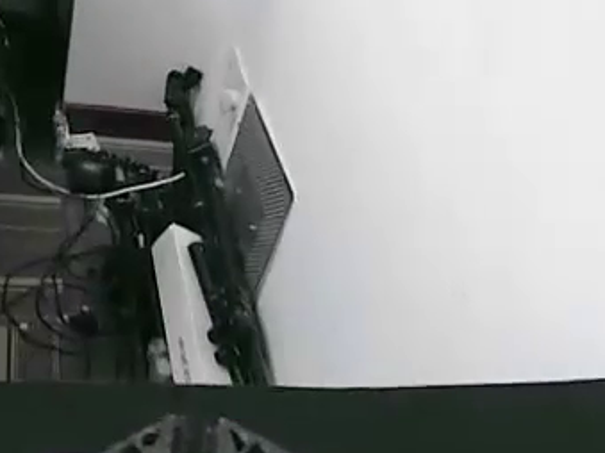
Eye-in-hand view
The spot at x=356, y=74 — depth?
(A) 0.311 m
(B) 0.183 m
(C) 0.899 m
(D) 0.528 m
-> C
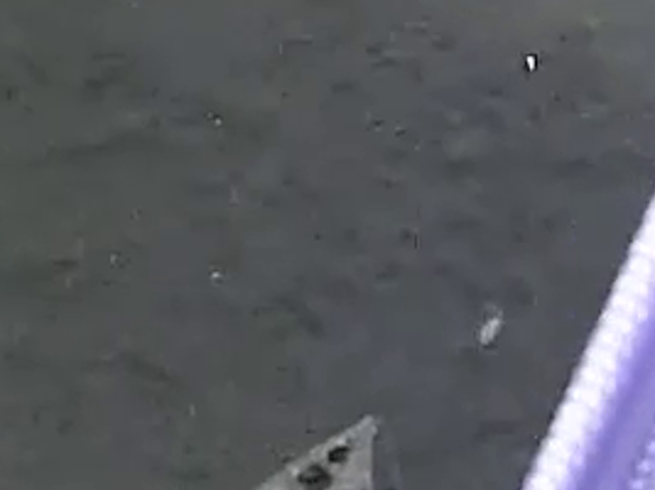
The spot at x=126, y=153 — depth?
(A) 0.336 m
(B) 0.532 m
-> A
